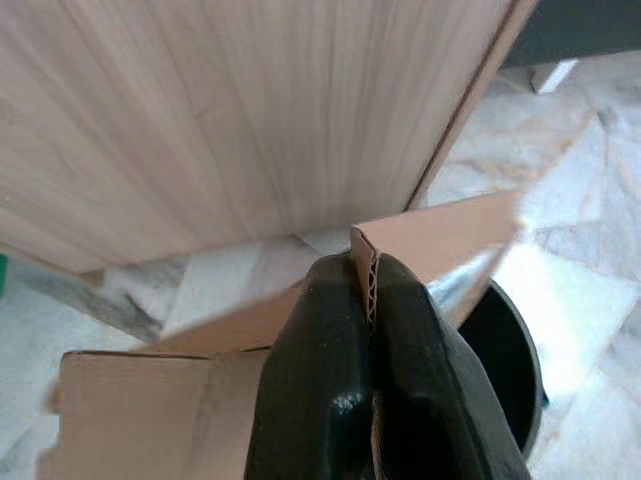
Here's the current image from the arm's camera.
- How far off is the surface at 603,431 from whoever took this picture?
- Looks like 0.662 metres.
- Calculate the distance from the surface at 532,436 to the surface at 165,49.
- They're about 0.469 metres apart.
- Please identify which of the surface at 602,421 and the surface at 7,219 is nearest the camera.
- The surface at 7,219 is closest.
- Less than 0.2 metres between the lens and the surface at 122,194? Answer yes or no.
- no
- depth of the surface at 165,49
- Close to 0.279 metres.
